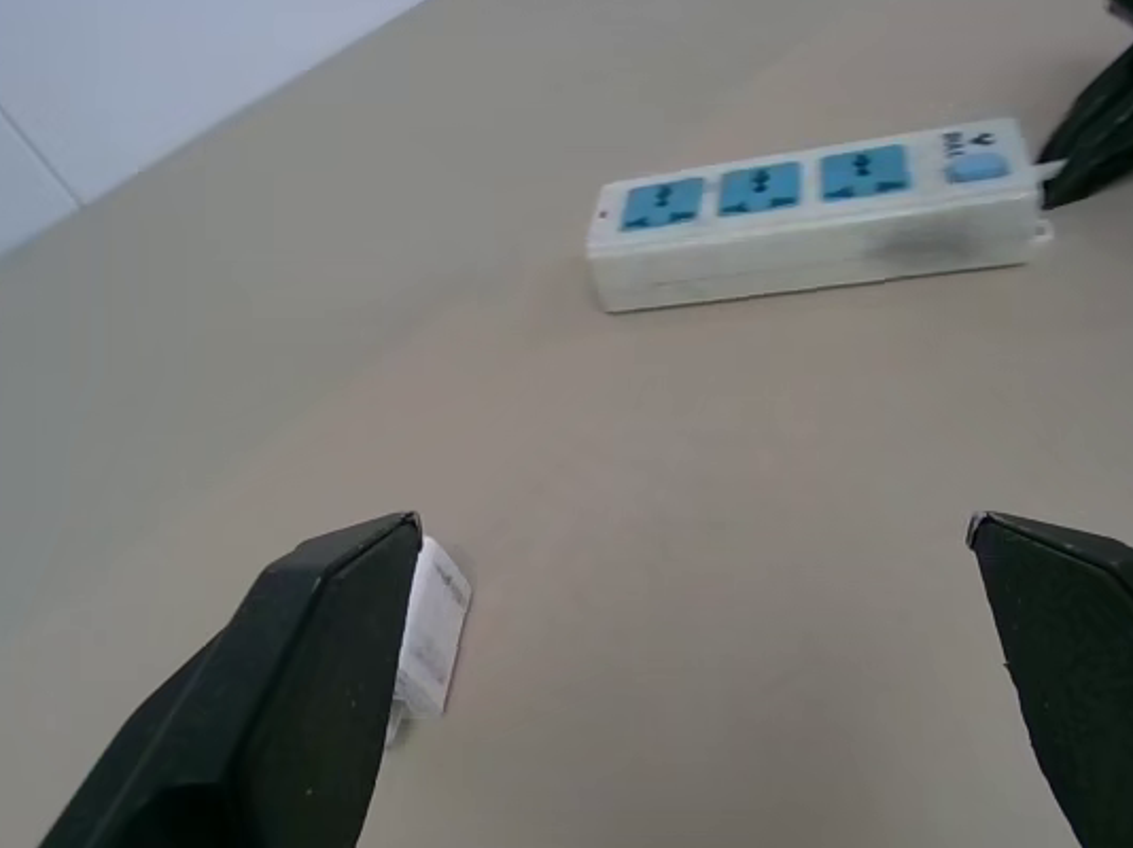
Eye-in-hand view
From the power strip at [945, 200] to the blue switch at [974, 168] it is 1.9 cm.
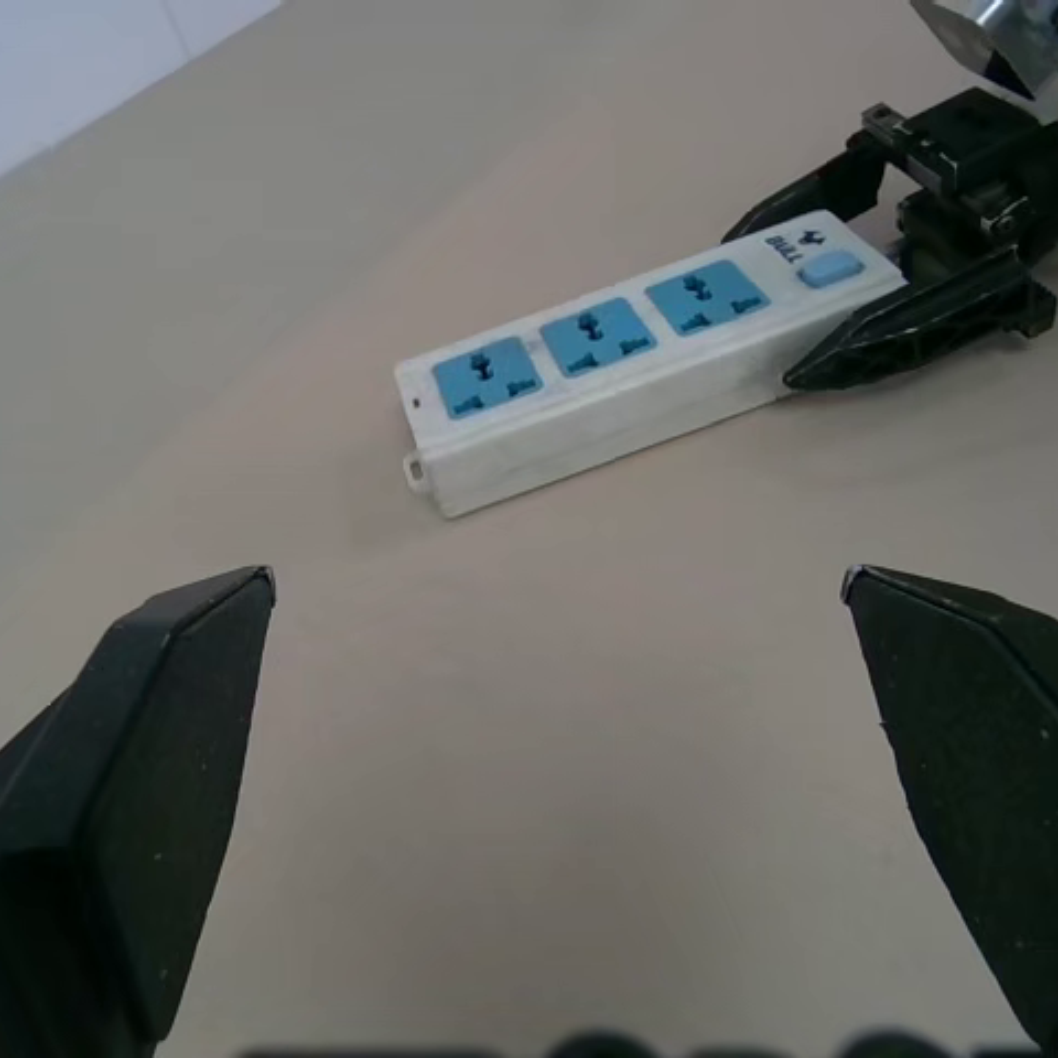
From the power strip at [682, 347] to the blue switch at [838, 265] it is 6.0 cm.
